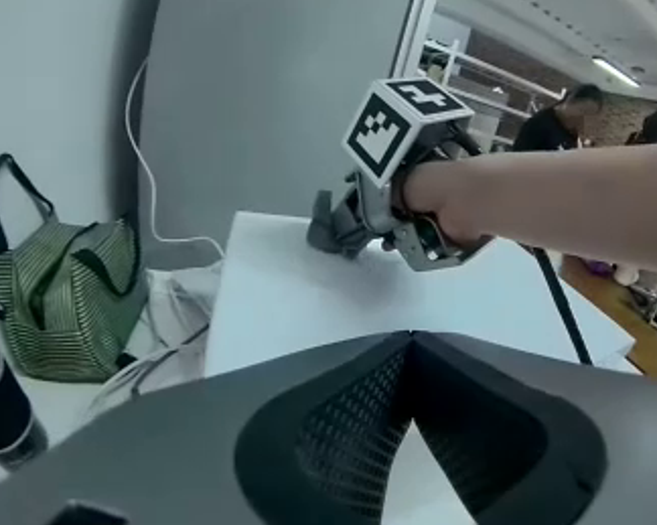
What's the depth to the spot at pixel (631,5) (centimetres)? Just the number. 114.5
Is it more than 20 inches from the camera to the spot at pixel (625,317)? yes
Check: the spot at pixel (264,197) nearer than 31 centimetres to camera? no
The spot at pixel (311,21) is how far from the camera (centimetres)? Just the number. 50.8
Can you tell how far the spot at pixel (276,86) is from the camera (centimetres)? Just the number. 56.5
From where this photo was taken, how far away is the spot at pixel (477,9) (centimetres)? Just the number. 239.5
